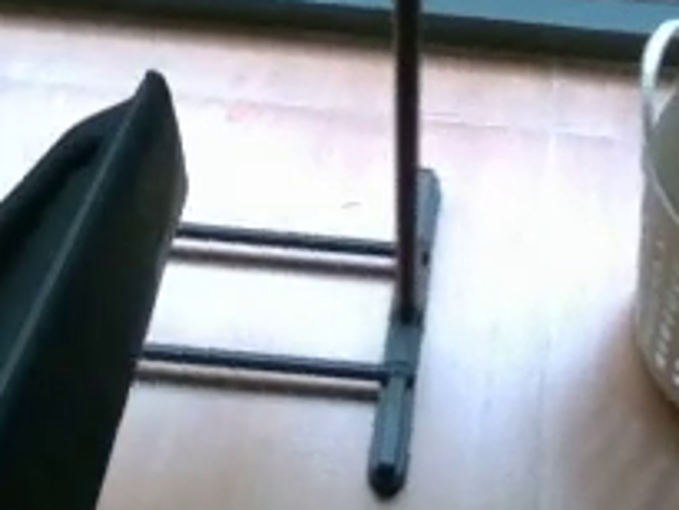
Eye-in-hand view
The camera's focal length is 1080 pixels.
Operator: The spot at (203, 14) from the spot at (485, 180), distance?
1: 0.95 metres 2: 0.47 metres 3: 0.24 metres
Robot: 2
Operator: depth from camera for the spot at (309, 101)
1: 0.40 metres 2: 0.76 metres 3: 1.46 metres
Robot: 3
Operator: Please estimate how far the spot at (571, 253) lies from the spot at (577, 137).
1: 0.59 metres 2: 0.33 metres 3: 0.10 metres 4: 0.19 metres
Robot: 4
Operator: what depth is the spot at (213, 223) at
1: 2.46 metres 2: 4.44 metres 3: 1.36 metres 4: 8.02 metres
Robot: 3
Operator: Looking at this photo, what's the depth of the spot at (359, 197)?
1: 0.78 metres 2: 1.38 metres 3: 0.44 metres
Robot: 2
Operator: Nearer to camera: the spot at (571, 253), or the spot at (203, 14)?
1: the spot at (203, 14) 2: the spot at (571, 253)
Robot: 2
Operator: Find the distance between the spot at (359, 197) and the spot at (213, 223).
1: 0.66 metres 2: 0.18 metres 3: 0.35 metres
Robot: 2
